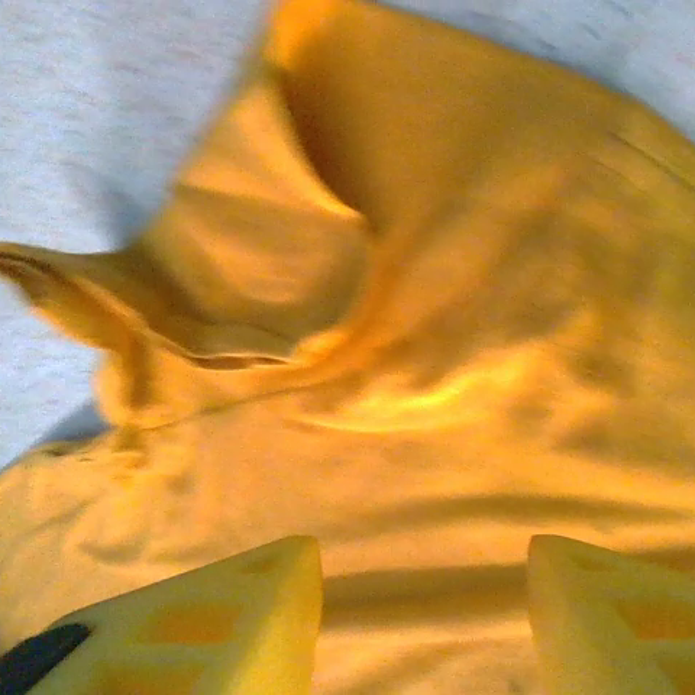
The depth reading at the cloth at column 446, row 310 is 14 cm.
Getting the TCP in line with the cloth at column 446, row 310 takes 1 cm to the right and 2 cm up.
